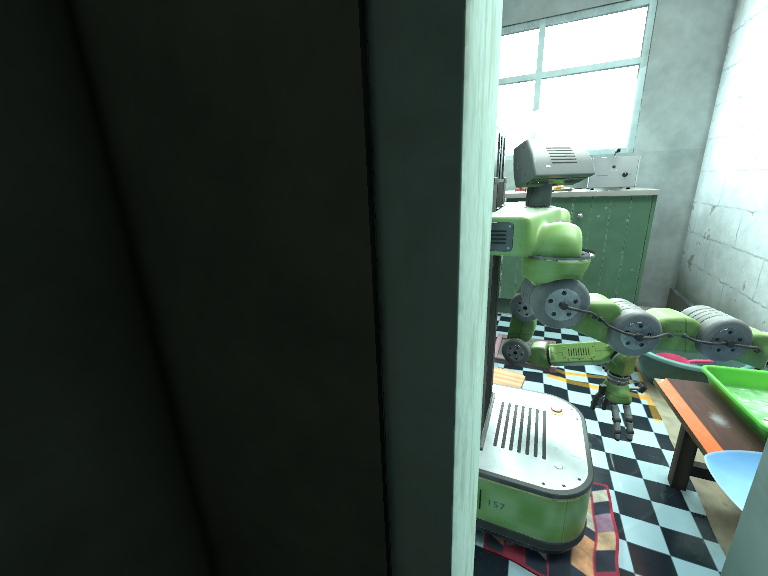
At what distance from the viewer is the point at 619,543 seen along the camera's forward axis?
96.8 centimetres

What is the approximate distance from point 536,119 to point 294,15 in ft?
9.622

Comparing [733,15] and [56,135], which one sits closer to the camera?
[56,135]

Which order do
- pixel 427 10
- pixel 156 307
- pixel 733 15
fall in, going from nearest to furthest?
pixel 427 10
pixel 156 307
pixel 733 15

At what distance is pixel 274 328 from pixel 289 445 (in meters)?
0.146

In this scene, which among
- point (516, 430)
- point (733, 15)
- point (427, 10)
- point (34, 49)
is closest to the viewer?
point (427, 10)

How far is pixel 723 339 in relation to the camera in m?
0.683

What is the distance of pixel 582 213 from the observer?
7.188 ft

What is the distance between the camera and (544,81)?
261.4 cm

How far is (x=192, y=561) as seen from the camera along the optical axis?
1.733ft

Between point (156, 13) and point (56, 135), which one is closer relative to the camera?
point (156, 13)

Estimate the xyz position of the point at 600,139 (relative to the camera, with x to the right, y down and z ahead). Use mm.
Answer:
(1629, -1118, 2572)

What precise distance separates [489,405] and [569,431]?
24.2 cm

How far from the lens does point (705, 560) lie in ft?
3.009

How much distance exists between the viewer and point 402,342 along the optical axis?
0.302 m

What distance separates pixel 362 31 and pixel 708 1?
10.396ft

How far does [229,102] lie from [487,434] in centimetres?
107.3

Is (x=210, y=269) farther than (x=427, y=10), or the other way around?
(x=210, y=269)

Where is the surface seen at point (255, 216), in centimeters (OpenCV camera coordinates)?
(-12.0, -6.7, 31.9)

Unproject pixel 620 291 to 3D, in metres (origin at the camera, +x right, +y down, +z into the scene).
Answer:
(1.540, 0.023, 2.225)

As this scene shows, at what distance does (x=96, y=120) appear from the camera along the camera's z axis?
0.369 metres

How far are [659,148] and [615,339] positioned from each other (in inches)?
97.31

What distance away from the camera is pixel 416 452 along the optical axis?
33.1cm
